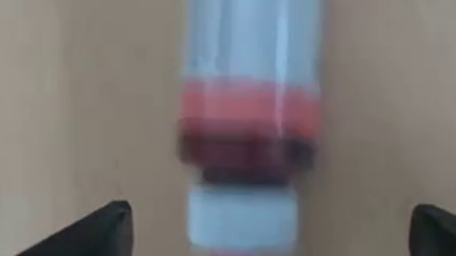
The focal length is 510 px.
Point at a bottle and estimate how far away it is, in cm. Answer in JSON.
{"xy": [253, 73], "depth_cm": 11.2}
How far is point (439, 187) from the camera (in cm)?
13.0
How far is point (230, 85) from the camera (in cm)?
11.4
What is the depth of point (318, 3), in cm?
11.5
